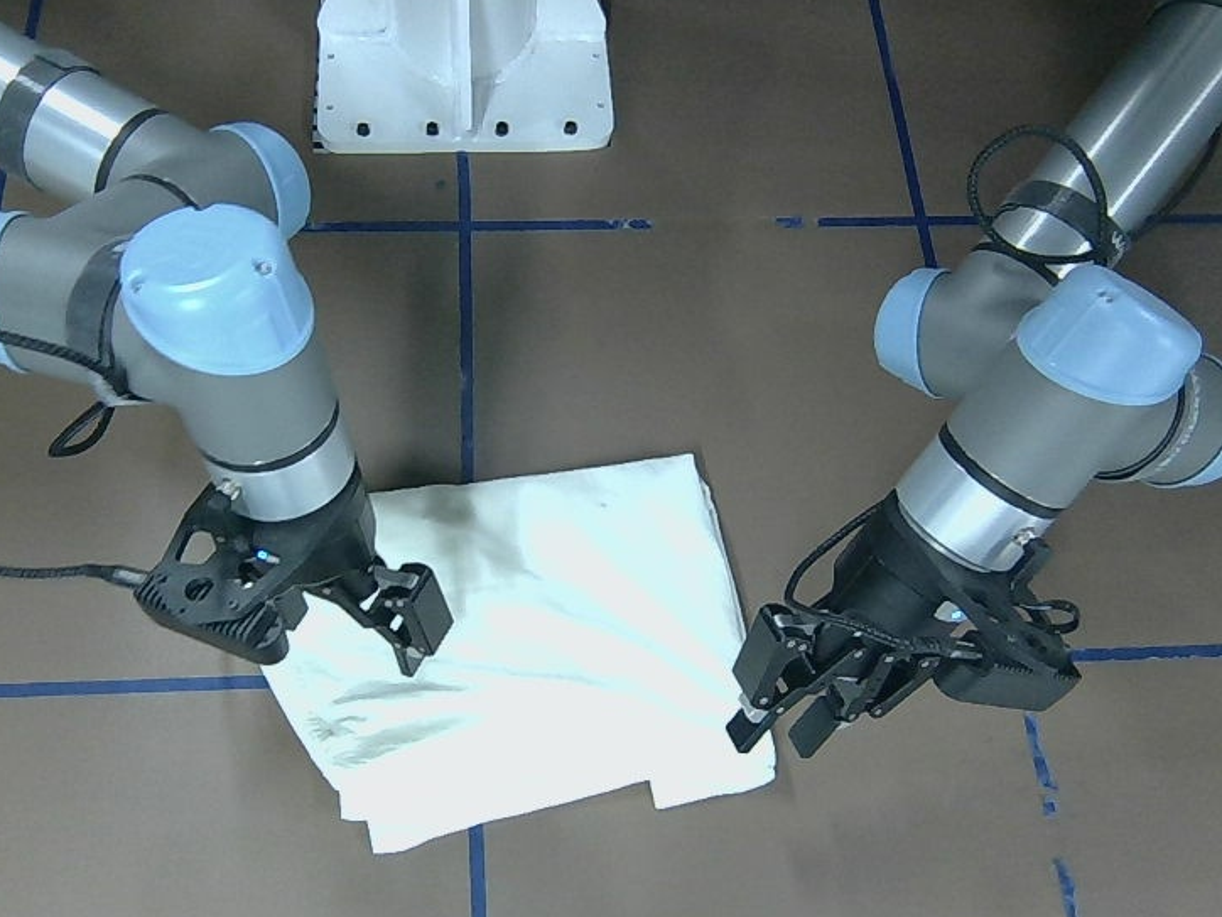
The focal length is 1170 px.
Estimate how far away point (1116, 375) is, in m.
0.546
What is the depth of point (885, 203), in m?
1.028
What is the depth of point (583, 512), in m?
0.859
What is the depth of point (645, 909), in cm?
77.6
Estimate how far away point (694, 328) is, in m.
0.966
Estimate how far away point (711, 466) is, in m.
0.912
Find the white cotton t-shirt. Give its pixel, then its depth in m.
(596, 615), 0.823 m
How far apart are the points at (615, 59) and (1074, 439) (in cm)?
66.5
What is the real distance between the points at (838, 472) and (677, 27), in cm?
48.4
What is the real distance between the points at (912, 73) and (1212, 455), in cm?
60.3
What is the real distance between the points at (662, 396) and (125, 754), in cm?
48.3
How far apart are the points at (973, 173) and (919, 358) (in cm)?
39.1
